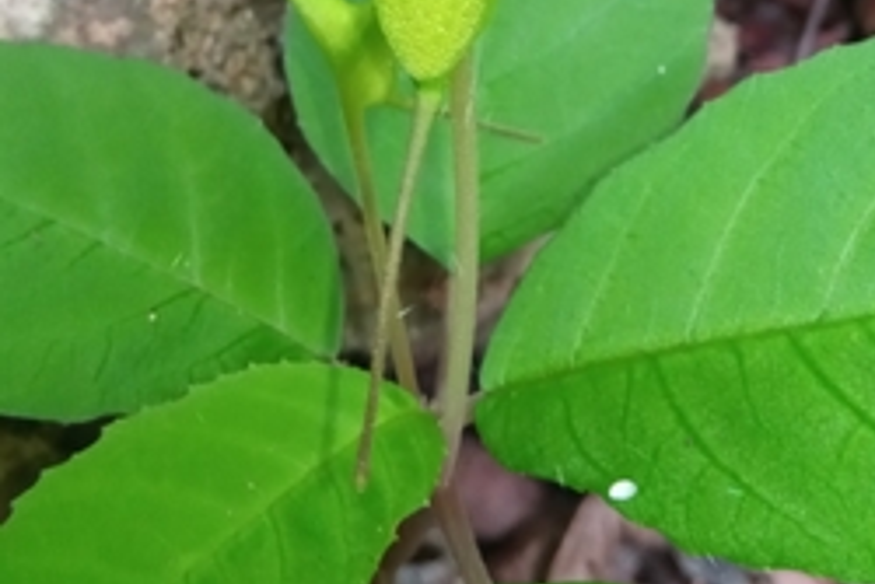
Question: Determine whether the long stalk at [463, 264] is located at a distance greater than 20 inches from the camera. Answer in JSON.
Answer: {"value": false}

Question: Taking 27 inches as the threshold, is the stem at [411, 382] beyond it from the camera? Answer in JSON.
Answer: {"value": false}

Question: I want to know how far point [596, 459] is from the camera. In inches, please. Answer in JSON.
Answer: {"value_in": 10.9}

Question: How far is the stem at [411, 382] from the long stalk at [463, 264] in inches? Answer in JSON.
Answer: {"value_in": 0.9}

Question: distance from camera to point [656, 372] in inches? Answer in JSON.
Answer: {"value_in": 10.9}

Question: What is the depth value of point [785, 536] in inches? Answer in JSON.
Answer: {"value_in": 10.5}

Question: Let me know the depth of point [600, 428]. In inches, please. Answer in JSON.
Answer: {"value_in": 11.0}

